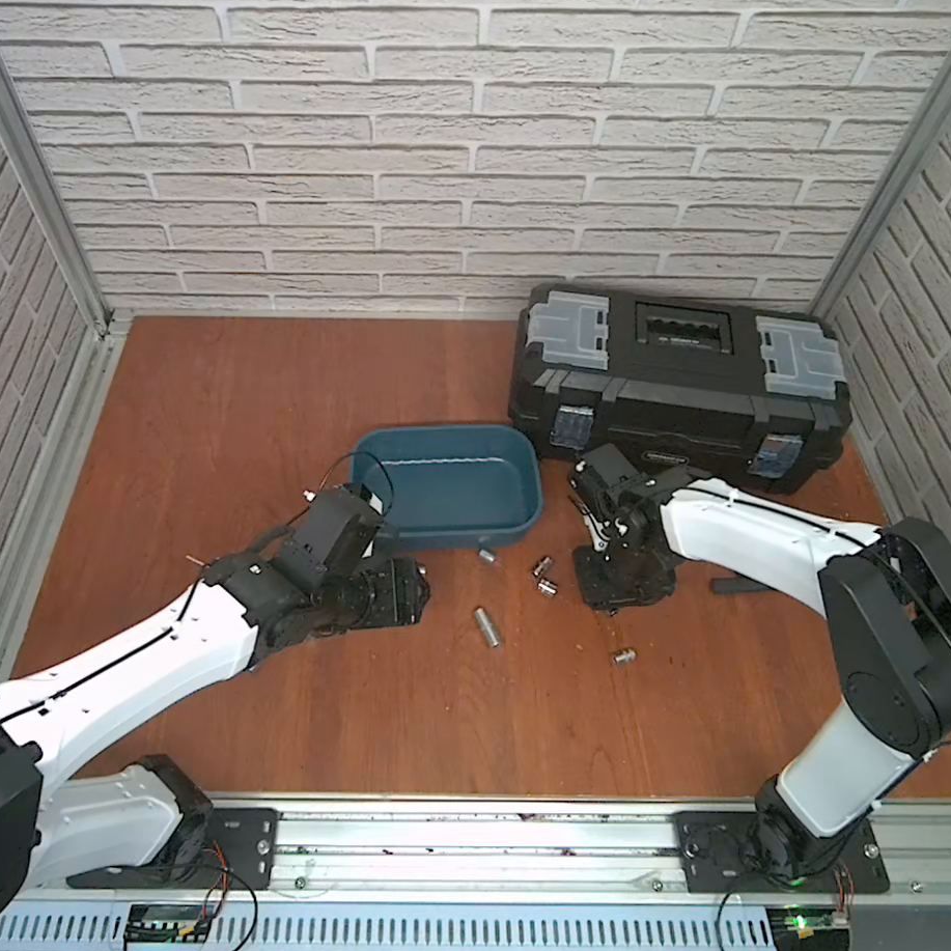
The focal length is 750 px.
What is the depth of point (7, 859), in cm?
42.1
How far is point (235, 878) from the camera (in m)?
0.73
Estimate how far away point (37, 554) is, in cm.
98.5
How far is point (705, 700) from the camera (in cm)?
85.9
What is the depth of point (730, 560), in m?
0.61
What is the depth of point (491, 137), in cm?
101.9
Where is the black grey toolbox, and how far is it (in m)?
(736, 394), 0.916 m
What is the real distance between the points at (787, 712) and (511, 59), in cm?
83.7
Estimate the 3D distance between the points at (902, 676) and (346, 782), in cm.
56.7
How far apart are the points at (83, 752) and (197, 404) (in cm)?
69.8
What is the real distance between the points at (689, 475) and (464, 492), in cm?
39.9
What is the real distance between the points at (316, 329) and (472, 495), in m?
0.39
